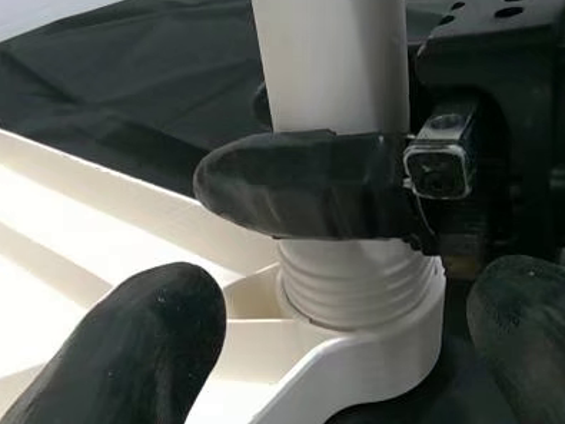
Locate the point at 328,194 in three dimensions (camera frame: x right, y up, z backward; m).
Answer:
(0.010, 0.004, -0.122)

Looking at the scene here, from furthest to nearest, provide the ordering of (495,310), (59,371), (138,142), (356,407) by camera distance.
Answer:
(138,142)
(356,407)
(495,310)
(59,371)

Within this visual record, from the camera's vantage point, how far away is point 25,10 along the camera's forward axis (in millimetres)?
541

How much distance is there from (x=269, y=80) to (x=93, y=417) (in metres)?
0.098

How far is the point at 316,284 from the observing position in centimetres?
15.5

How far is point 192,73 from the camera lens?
0.396 metres

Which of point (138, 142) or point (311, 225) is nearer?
point (311, 225)

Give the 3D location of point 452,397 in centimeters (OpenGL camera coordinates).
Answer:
(5.2, -5.6, -17.1)

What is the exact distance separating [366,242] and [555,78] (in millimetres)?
58

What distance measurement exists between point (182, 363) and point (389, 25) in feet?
0.284

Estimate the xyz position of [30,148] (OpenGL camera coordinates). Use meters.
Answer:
(-0.119, 0.030, -0.281)

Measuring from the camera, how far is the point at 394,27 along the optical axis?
0.422 ft

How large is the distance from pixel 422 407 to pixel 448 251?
0.234 ft

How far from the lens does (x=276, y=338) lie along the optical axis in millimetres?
167

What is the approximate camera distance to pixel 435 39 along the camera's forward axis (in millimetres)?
117

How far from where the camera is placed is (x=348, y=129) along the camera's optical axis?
0.439 feet

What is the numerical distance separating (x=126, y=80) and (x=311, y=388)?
12.19 inches

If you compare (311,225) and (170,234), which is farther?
(170,234)

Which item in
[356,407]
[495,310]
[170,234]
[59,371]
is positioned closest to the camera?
[59,371]

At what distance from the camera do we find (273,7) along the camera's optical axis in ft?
0.425

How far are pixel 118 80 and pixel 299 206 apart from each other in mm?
318

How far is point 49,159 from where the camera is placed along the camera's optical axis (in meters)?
0.273

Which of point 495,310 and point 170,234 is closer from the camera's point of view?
point 495,310
